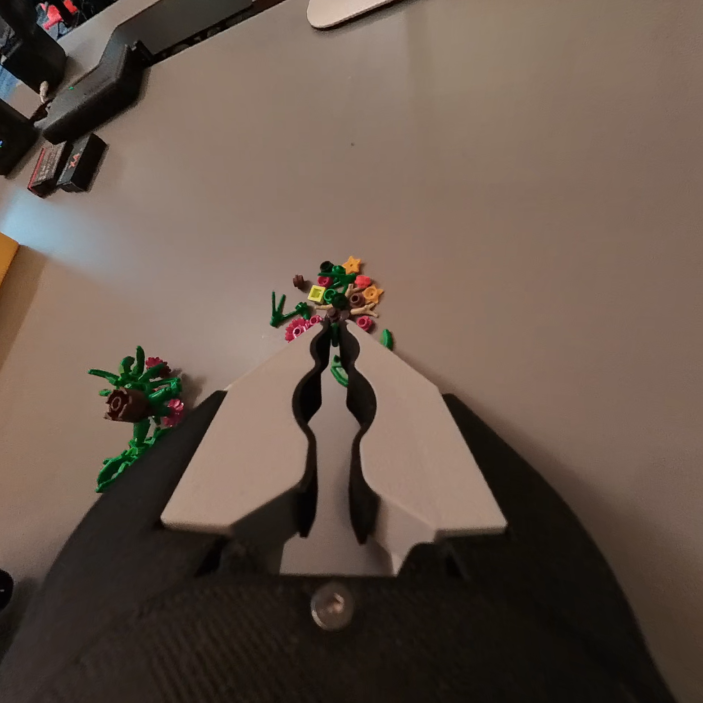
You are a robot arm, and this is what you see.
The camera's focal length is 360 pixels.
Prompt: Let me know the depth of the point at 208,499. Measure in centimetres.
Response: I'd estimate 6.6 centimetres.

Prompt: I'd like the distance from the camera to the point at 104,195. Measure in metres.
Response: Estimated at 0.324 metres.

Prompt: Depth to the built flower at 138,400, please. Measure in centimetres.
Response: The built flower at 138,400 sits about 16.5 centimetres away.

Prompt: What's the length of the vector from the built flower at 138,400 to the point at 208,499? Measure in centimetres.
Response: Straight line: 12.3 centimetres.

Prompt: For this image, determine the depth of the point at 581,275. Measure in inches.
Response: 5.5 inches.

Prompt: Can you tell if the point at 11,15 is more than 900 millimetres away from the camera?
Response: no

